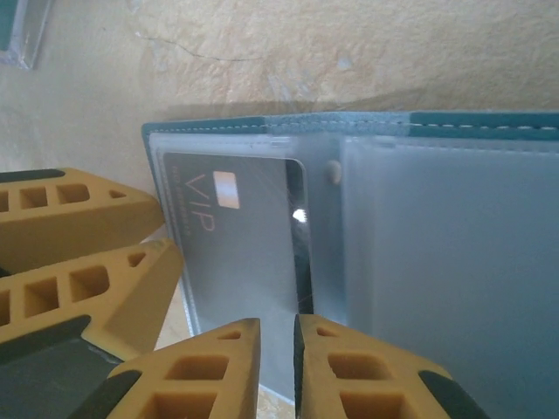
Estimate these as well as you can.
I'd like the distance from the camera to the surface at (402, 275).
A) 0.083 metres B) 0.178 metres C) 0.039 metres D) 0.018 metres
Answer:
A
Now find how far the surface at (81, 361) is from the surface at (402, 275).
A) 0.154 metres B) 0.049 metres C) 0.086 metres D) 0.027 metres
Answer:
C
The surface at (288, 352) closer than the surface at (333, 179)?
A) No B) Yes
Answer:
A
What's the length of the vector from the surface at (333, 179) to the surface at (521, 228)?
A) 0.167 metres B) 0.020 metres C) 0.040 metres D) 0.082 metres
Answer:
C
please estimate depth for the surface at (288, 252)
A) 0.057 metres B) 0.102 metres C) 0.032 metres
Answer:
B
Which of these is closer to the viewer: the surface at (521, 228) or the surface at (76, 396)?
A) the surface at (76, 396) B) the surface at (521, 228)
Answer:
B
Give me the range from the camera to the surface at (81, 361).
A) 0.055 metres B) 0.034 metres C) 0.091 metres D) 0.020 metres
Answer:
C
Say how far the surface at (288, 252) is from the surface at (288, 352).
A) 0.018 metres B) 0.039 metres
Answer:
B
